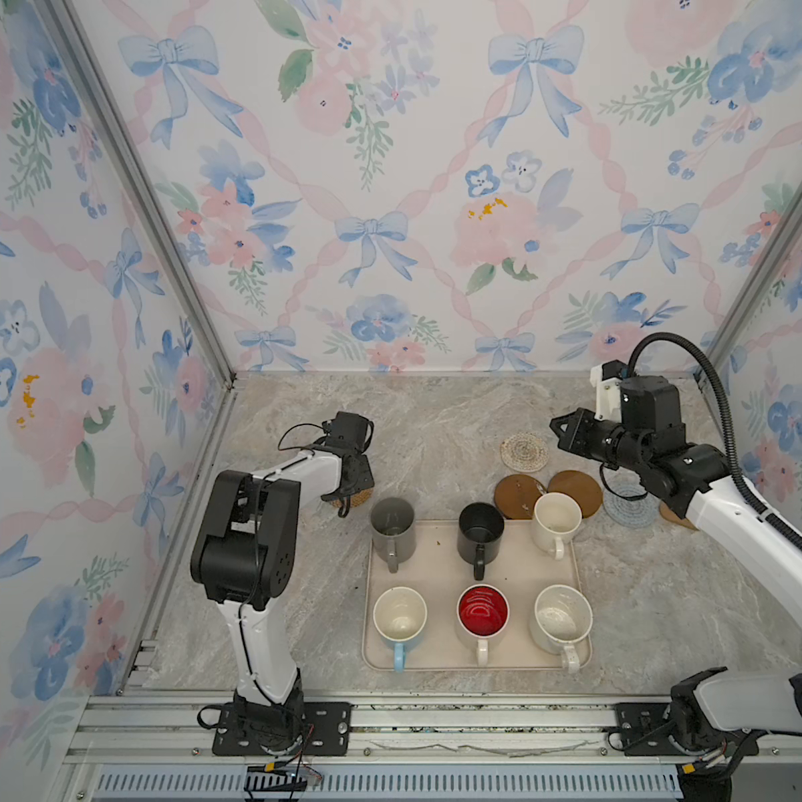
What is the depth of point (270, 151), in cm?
87.0
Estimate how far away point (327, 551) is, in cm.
94.3
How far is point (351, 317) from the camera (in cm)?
113.7
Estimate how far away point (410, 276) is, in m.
1.060
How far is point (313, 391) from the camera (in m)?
1.199
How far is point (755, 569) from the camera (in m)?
0.500
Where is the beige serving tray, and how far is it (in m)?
(522, 569), 0.918 m
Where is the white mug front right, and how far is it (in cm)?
(562, 615), 85.3 cm
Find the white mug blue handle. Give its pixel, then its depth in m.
(399, 615), 0.844 m
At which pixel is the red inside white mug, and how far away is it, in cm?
(483, 609), 85.4 cm
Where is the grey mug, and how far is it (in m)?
(392, 518), 0.883 m
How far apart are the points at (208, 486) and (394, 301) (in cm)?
56.0
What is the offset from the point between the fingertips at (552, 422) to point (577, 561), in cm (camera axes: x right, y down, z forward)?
7.2, 25.5, 11.0
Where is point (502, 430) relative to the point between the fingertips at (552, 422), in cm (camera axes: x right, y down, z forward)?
-3.7, 1.5, 32.3
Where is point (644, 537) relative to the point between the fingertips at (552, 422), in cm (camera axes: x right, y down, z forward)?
21.2, 21.8, 15.1
